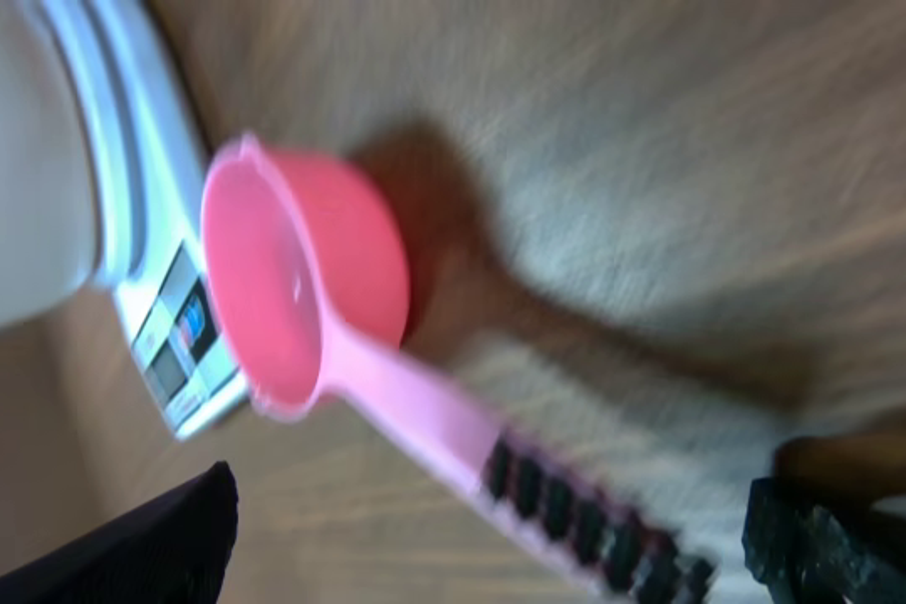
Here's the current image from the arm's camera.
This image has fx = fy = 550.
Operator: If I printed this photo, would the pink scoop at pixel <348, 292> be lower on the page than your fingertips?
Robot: Nope.
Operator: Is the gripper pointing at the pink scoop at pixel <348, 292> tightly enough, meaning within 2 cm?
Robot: Nope
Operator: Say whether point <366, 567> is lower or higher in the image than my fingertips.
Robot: In the image, point <366, 567> appears lower than the fingertips.
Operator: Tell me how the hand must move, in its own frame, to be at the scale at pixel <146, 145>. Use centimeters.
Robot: It's 14.4 cm to the left, 3.8 cm up and 15.1 cm forward.
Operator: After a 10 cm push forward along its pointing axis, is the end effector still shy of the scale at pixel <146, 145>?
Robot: Yep
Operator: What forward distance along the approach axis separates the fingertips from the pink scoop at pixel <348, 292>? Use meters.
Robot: Estimated 0.047 m.
